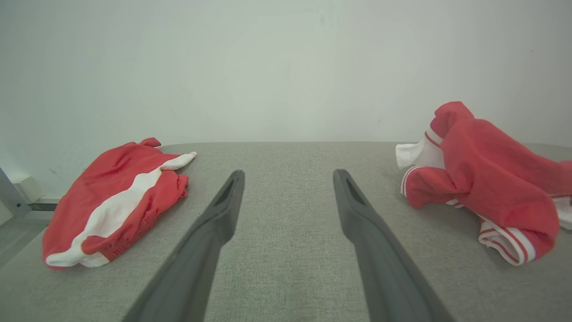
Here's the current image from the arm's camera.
- Point (214, 307) closer than 380 mm to the lens?
A. No
B. Yes
- B
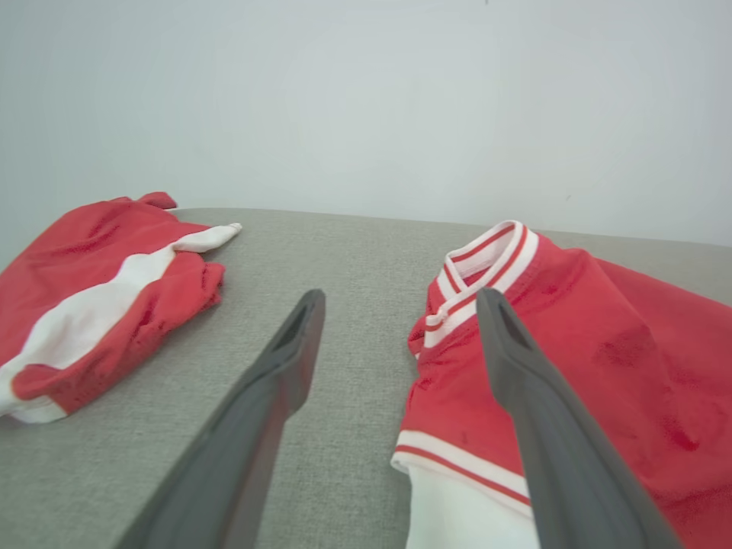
- Point (396, 434) closer than 460 mm to the lens?
A. Yes
B. No
- A
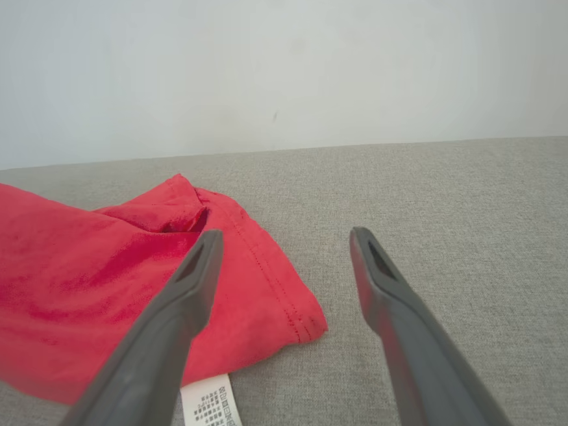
- Point (300, 13) closer than 900 mm to the lens?
A. No
B. Yes
- B
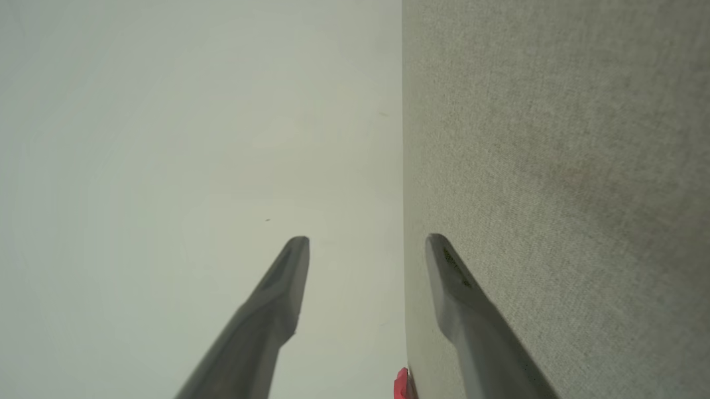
- Point (651, 146) closer than 200 mm to the lens?
A. Yes
B. No
- A
